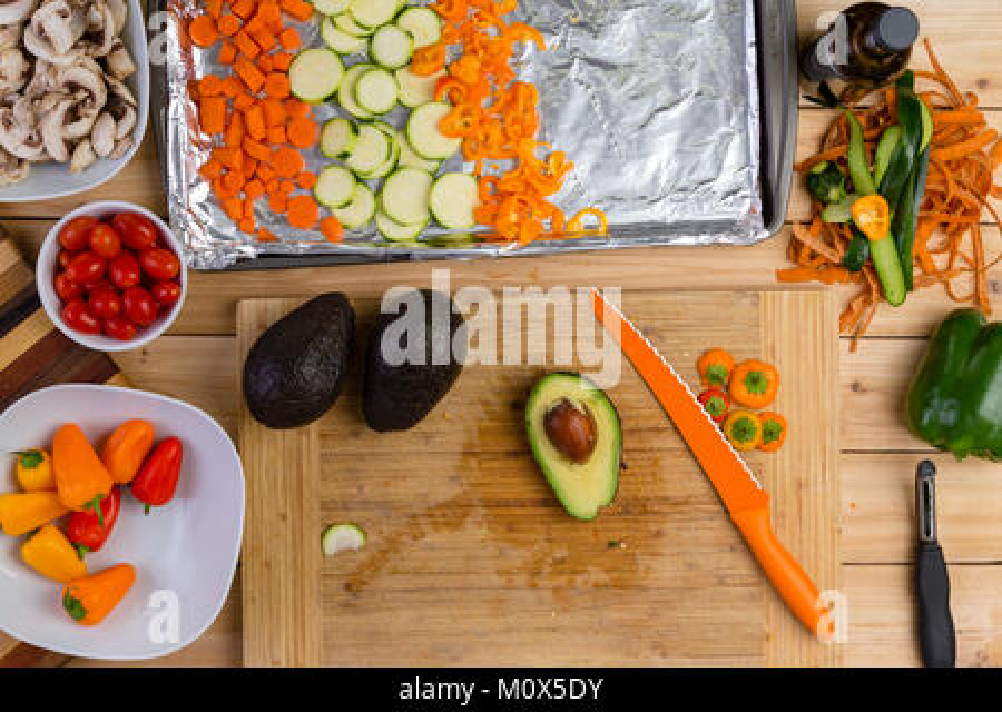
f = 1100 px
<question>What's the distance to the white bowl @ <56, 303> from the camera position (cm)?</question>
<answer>79.9 centimetres</answer>
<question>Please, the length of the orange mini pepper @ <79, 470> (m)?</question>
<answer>0.070 metres</answer>
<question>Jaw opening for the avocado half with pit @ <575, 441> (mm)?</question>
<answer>68 millimetres</answer>
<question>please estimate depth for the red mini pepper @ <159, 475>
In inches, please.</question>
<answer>31.8 inches</answer>
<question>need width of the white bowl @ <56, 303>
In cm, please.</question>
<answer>10.8 centimetres</answer>
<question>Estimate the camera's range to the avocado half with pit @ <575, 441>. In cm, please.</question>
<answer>79.4 centimetres</answer>
